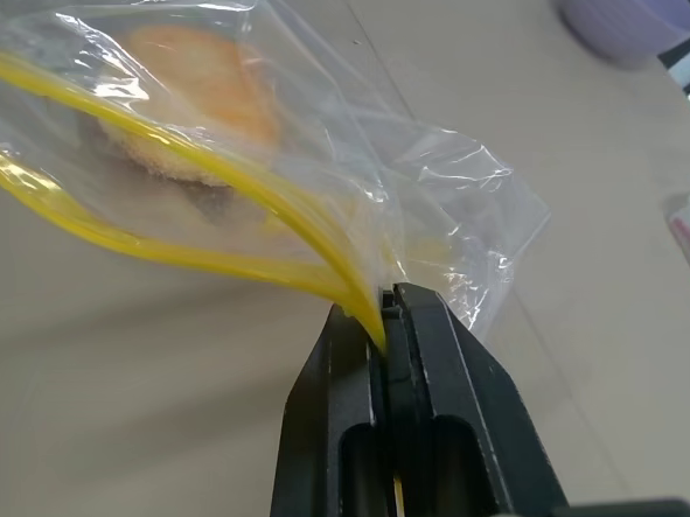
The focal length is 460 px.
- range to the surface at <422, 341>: 7 cm
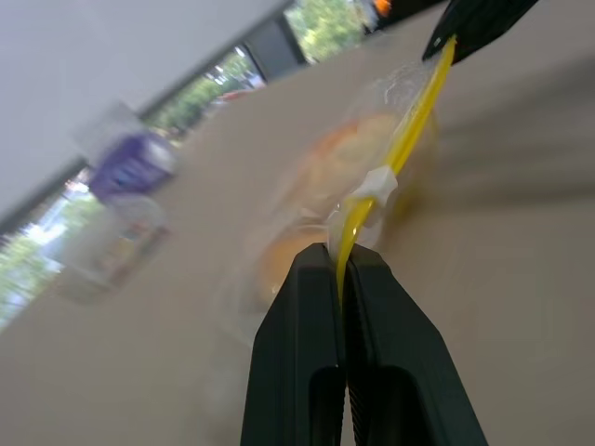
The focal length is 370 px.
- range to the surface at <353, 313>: 7 cm
